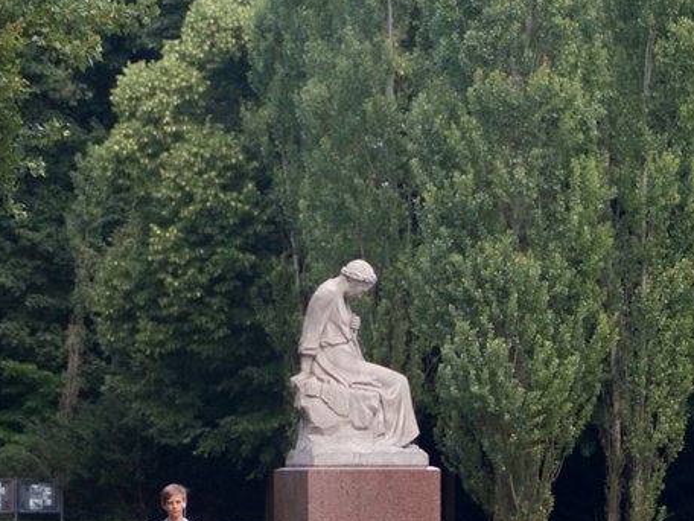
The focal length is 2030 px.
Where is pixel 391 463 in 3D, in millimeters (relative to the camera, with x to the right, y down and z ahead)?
(536, 2428, 24299)

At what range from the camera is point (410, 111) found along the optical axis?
129 ft

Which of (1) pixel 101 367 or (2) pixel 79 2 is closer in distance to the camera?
(2) pixel 79 2

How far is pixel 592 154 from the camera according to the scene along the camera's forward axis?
37.3 meters

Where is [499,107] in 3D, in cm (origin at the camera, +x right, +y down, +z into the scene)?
(277, -277, 3690)

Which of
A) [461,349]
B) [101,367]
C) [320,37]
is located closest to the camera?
[461,349]

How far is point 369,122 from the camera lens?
133 feet

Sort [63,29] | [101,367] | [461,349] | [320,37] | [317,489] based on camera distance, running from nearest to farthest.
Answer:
[63,29]
[317,489]
[461,349]
[320,37]
[101,367]

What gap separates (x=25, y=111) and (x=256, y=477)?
10.9 metres

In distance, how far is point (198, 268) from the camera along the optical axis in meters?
44.0

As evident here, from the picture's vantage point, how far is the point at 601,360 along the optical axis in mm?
37063

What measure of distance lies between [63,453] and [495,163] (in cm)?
1600

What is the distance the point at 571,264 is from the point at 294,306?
7.77 meters

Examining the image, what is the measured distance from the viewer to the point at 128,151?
45.2 metres

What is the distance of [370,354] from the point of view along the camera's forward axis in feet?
132

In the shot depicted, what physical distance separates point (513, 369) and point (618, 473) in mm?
3442

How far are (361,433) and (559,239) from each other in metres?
12.9

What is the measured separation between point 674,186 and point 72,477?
56.8 feet

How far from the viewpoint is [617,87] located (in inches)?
1537

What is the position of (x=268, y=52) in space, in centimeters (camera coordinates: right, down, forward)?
(-168, -445, 4359)

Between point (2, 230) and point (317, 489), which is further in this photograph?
point (2, 230)

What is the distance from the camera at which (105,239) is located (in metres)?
52.3

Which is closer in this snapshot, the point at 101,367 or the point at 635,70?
the point at 635,70
